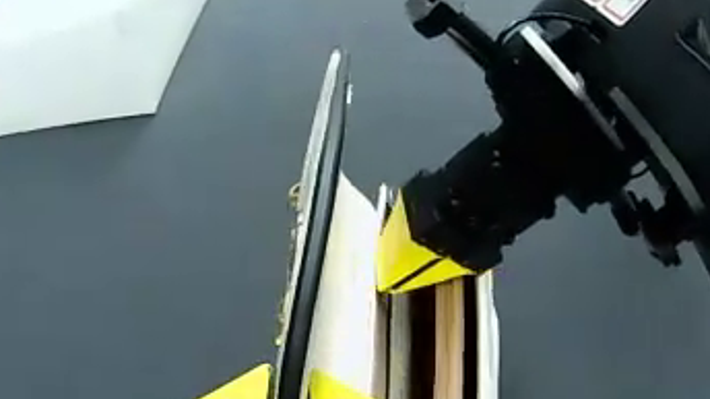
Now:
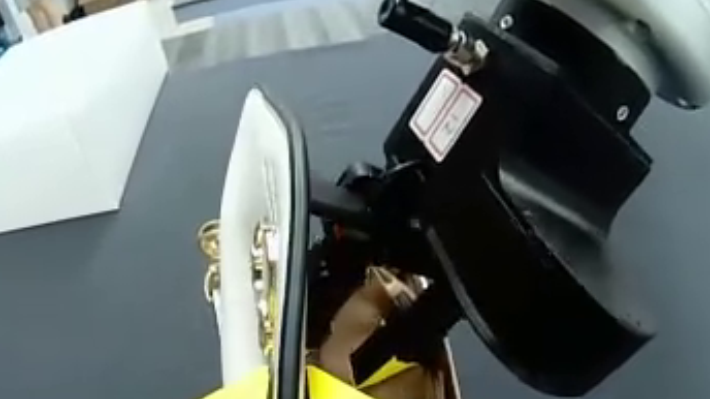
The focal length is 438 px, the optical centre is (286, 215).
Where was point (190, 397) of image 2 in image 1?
[212, 314]
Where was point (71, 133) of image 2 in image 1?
[113, 32]
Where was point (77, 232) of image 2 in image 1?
[108, 135]
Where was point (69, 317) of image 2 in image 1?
[92, 221]
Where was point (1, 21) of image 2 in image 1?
out of view
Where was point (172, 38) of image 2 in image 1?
out of view
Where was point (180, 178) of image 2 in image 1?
[222, 89]
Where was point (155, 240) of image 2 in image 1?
[191, 149]
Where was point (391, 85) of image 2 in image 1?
hidden
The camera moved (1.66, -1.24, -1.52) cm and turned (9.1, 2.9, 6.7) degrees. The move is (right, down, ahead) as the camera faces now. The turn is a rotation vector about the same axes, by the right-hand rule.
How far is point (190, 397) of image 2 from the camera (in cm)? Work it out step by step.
Match in image 1: (212, 314)
Lens distortion: too large to triangulate
Depth by eye ≈ 33.2 cm
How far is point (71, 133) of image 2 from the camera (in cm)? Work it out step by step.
Match in image 1: (113, 32)
Lens distortion: too large to triangulate
Depth by eye ≈ 44.1 cm
